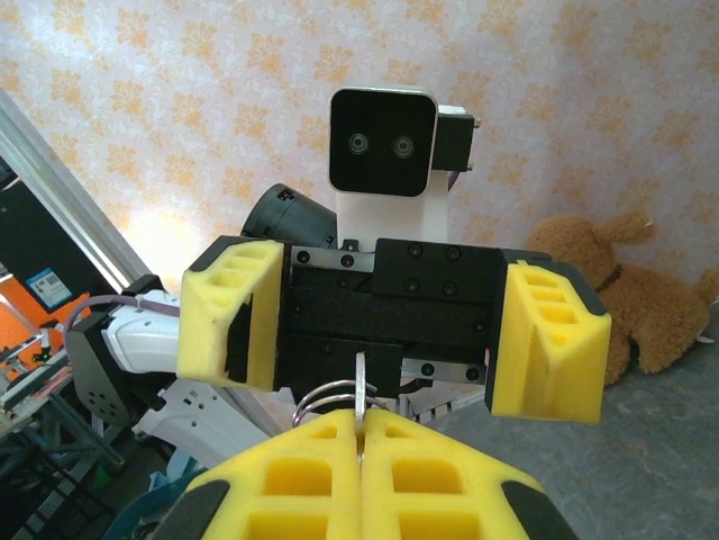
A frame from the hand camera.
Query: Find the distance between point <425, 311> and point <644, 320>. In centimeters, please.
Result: roughly 47.8cm
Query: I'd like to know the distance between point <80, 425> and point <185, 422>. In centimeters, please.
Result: roughly 345.0cm
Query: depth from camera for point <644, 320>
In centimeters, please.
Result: roughly 53.8cm
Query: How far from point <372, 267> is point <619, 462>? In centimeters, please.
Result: roughly 44.9cm
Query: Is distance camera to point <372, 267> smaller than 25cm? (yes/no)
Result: yes
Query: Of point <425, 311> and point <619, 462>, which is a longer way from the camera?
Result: point <619, 462>
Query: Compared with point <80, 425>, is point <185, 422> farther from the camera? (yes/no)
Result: no
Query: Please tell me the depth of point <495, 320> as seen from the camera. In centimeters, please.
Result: roughly 17.4cm
